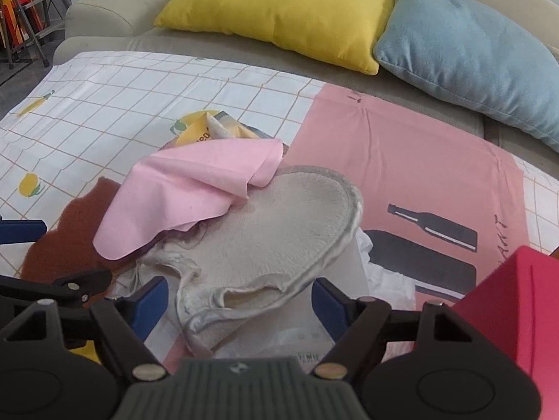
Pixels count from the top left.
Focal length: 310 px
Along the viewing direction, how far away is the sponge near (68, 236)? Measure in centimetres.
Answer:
21.5 centimetres
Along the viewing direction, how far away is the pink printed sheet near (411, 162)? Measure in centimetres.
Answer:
29.7 centimetres
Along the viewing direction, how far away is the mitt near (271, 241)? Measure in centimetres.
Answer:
19.7 centimetres
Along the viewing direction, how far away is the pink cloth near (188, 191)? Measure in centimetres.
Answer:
22.2 centimetres
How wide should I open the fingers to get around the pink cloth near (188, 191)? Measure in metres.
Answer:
0.060 metres
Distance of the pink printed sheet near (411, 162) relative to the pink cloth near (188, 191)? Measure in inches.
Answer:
9.3 inches
